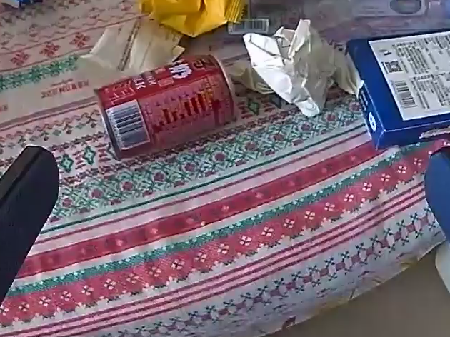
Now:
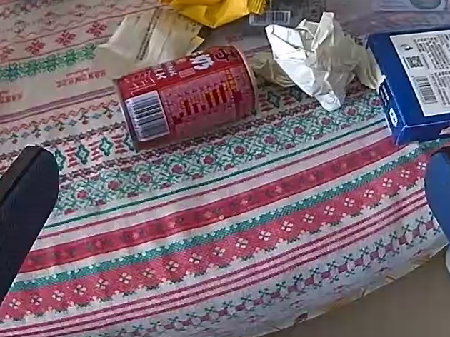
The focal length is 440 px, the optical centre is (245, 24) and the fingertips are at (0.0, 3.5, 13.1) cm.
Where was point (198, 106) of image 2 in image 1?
[177, 115]
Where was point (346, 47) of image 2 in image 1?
[323, 53]
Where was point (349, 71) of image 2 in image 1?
[327, 77]
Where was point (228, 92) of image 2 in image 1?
[206, 100]
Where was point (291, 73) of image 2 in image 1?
[269, 80]
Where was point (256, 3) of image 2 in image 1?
[234, 11]
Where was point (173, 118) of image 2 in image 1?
[153, 126]
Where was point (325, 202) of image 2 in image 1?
[305, 207]
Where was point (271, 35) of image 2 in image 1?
[249, 43]
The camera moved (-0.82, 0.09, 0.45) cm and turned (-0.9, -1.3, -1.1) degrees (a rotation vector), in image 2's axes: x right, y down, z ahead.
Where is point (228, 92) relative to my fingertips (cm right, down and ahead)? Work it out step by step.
In image 1: (206, 100)
Lens distortion: small
Without the rotation = (206, 100) rotated by (0.9, 1.3, 1.1) degrees = (215, 92)
Disparity in x = 215 - 228 = -13 px
Pixels from centre = 215 - 245 = -30 px
Depth = (focal length * move right - pixels from centre * move ahead) / disparity = (440 * (-0.82) - (-30) * 0.45) / (-13) = (-360.8 - (-13.5)) / (-13) = -347.3 / (-13) = 26.7 cm
Right of the camera = (x - centre x) * depth / focal length = (228 - 245) * 26.7 / 440 = -1.0 cm
Down from the camera = (y - centre y) * depth / focal length = (92 - 24) * 26.7 / 440 = 4.1 cm
From the fingertips = (right, down, depth) - fingertips = (-1.0, 4.1, 26.7) - (0.0, 3.5, 13.1) = (-1.0, 0.6, 13.6) cm
If I closed now, would that point be between the fingertips? no
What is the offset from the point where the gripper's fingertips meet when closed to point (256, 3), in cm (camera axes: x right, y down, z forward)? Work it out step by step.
In image 1: (234, 11)
Lens distortion: small
Without the rotation = (234, 11) rotated by (0.9, 1.3, 1.1) degrees = (244, 4)
Disparity in x = 244 - 256 = -12 px
Pixels from centre = 244 - 245 = -1 px
Depth = (focal length * move right - pixels from centre * move ahead) / disparity = (440 * (-0.82) - (-1) * 0.45) / (-12) = (-360.8 - (-0.45)) / (-12) = -360.35 / (-12) = 30.0 cm
Right of the camera = (x - centre x) * depth / focal length = (256 - 245) * 30.0 / 440 = 0.8 cm
Down from the camera = (y - centre y) * depth / focal length = (3 - 24) * 30.0 / 440 = -1.4 cm
From the fingertips = (right, down, depth) - fingertips = (0.8, -1.4, 30.0) - (0.0, 3.5, 13.1) = (0.8, -4.9, 16.9) cm
If I closed now, would that point be between the fingertips? no
